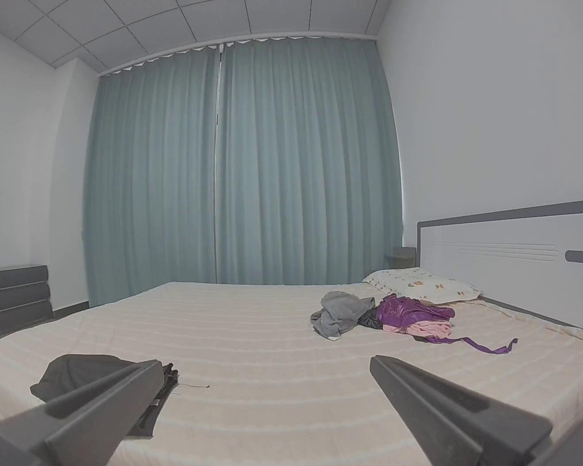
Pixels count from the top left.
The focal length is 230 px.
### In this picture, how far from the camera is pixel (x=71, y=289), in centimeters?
Its depth is about 168.0 centimeters.

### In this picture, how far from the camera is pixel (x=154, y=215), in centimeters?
Its depth is about 197.0 centimeters.

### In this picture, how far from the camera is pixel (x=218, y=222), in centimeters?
Its depth is about 196.8 centimeters.

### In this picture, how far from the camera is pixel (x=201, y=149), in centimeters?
Its depth is about 198.1 centimeters.

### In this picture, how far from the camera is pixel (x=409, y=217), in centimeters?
Its depth is about 189.2 centimeters.

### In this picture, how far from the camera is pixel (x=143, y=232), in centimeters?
Its depth is about 196.6 centimeters.

